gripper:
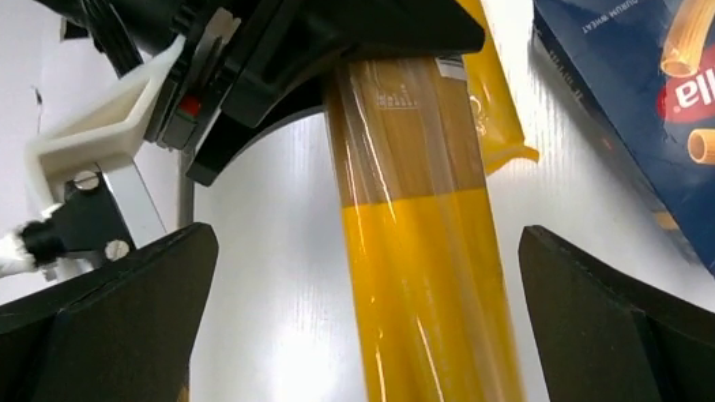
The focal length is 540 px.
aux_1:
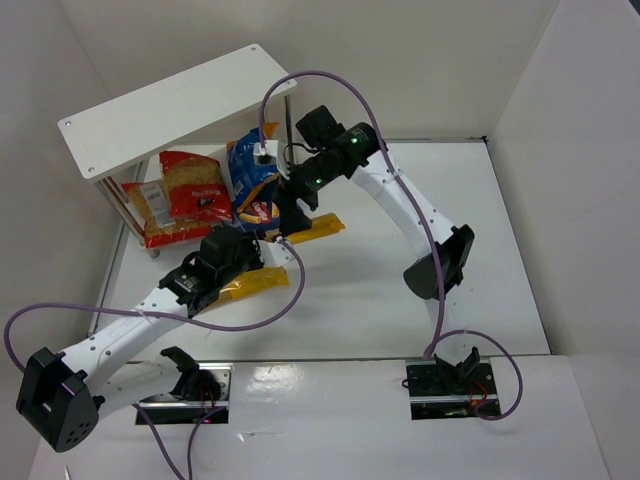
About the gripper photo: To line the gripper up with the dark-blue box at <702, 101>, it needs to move 7.1 inches right.
